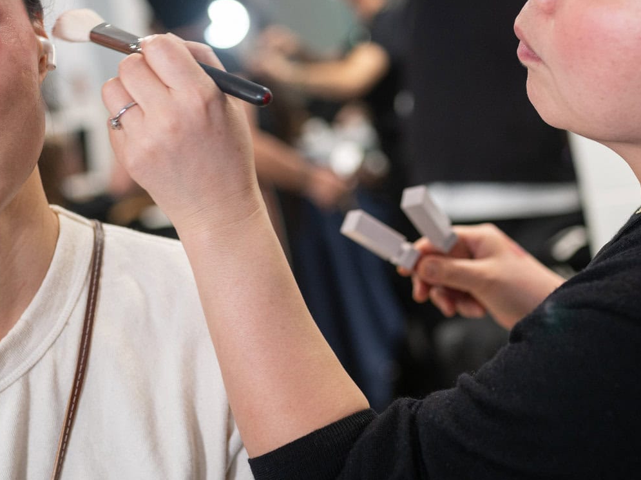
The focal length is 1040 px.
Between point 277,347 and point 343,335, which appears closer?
point 277,347

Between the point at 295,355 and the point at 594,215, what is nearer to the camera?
the point at 295,355

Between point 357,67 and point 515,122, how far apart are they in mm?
1379

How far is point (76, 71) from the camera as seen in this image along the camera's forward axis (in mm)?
7310

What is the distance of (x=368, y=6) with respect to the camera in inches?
174

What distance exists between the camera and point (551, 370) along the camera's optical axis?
75cm

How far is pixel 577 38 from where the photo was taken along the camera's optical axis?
0.78m

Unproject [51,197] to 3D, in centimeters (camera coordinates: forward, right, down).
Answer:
(216, -56, -9)

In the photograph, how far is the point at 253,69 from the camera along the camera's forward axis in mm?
3902

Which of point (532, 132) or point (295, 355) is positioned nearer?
point (295, 355)

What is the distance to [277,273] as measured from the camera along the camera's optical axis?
0.85m

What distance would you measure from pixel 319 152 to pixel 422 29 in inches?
78.5

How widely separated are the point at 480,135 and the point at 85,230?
152cm

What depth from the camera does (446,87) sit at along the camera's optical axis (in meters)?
2.46

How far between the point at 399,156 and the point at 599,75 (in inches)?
109

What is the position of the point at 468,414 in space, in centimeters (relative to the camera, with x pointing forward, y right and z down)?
(79, 11, 13)

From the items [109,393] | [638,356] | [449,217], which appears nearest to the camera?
[638,356]

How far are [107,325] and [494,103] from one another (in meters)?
1.57

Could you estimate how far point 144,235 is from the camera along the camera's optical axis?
105 centimetres

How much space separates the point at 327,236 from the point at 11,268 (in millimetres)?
2340

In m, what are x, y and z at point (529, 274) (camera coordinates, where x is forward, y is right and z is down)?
(1.20, 0.24, 0.04)

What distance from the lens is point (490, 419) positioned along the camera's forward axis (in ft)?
2.52

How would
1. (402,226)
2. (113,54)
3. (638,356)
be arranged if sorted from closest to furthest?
(638,356), (402,226), (113,54)
